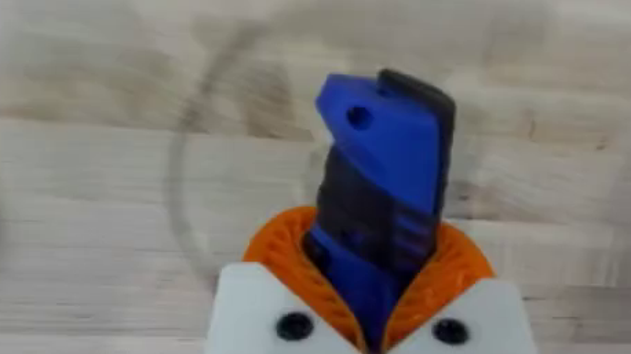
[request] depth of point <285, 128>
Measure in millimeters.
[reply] 324 mm
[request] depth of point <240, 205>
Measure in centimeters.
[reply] 33.1 cm
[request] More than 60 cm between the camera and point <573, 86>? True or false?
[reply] false
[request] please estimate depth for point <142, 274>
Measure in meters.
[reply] 0.335 m
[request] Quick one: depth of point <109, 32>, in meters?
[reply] 0.304 m
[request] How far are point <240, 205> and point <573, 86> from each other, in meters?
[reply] 0.239 m
